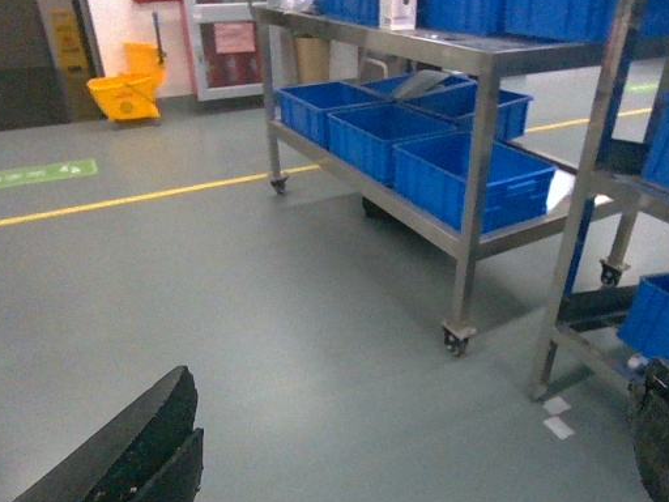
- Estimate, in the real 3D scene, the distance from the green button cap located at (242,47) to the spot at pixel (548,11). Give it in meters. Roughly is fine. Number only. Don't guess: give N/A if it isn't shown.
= N/A
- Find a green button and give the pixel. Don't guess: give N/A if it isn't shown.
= N/A
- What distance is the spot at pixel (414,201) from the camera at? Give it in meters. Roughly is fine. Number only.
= 1.7
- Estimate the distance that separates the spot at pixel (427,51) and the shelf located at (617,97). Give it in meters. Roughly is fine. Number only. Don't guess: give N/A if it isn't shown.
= 0.5
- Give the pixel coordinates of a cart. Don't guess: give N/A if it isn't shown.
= (477,150)
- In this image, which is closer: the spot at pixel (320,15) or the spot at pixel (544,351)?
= spot at pixel (544,351)
